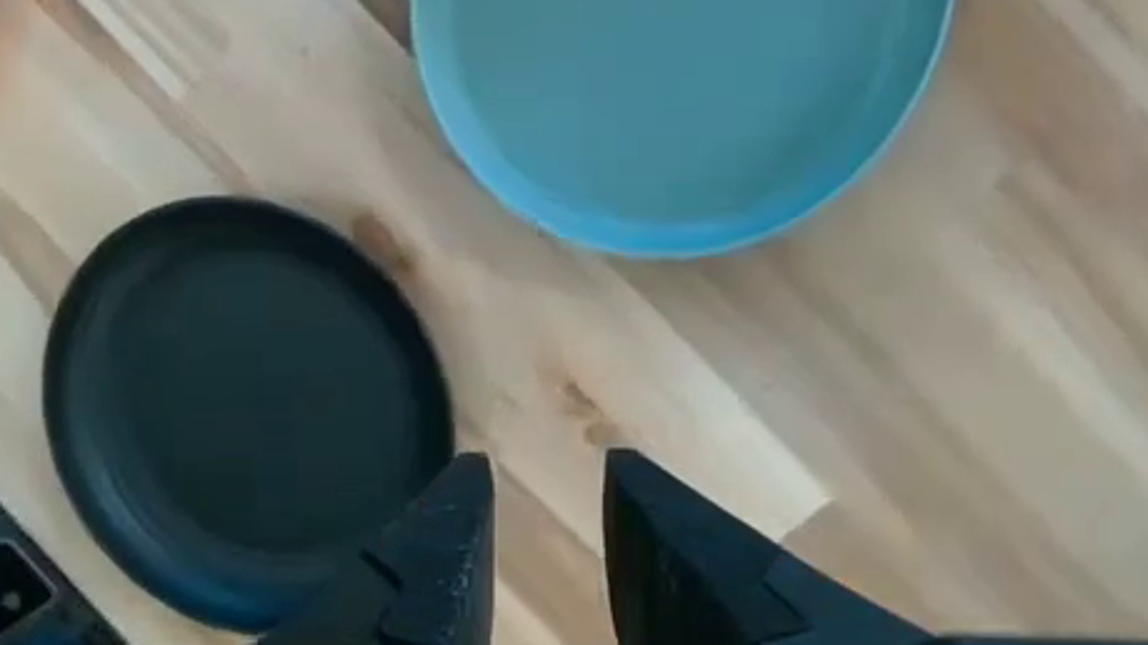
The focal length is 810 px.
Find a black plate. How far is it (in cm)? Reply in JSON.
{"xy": [248, 406], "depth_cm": 37.3}
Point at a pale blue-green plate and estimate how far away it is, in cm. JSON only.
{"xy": [676, 46], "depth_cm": 30.5}
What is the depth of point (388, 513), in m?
0.366
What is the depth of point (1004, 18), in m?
0.278
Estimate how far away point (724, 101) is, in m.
0.304
